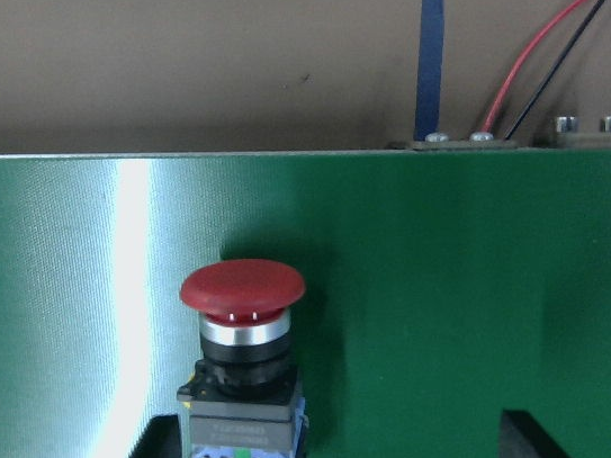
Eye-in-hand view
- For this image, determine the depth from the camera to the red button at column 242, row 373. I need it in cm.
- The camera is 15.6 centimetres from the red button at column 242, row 373.
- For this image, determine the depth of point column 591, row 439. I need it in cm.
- The camera is 18.3 centimetres from point column 591, row 439.
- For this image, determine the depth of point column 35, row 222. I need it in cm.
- The camera is 19.0 centimetres from point column 35, row 222.
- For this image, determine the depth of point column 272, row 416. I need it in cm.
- The camera is 15.2 centimetres from point column 272, row 416.
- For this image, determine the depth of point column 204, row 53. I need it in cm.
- The camera is 24.1 centimetres from point column 204, row 53.
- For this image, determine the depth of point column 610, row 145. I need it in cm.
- The camera is 16.6 centimetres from point column 610, row 145.
